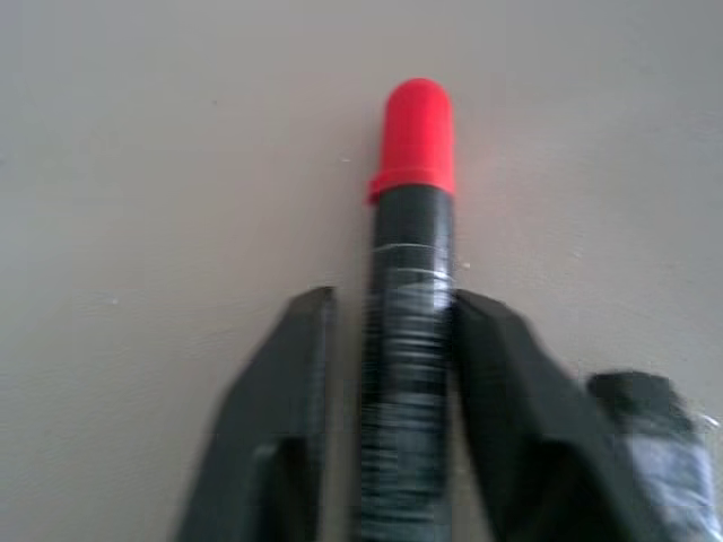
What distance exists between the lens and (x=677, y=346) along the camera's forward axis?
0.09 m

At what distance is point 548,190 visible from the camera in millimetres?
108

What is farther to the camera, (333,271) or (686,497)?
(333,271)

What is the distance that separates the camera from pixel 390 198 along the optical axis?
3.70 inches

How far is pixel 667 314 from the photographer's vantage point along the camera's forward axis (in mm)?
96

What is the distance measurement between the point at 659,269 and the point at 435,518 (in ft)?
0.24

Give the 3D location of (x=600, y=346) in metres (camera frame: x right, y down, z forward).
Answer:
(0.051, 0.016, 0.095)

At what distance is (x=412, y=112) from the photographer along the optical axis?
100mm

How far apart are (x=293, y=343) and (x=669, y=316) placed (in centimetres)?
8.1

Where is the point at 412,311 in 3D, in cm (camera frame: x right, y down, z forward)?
(1.0, 0.7, 8.3)

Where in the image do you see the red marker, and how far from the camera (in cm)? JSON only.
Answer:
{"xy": [408, 282], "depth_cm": 8.6}

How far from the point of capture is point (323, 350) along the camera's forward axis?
7.6 cm

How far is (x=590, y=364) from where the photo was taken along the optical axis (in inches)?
3.68

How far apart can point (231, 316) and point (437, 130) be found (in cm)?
6.2

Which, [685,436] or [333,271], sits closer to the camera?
[685,436]

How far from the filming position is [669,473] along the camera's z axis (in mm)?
72

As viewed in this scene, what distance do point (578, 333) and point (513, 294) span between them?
0.052 ft
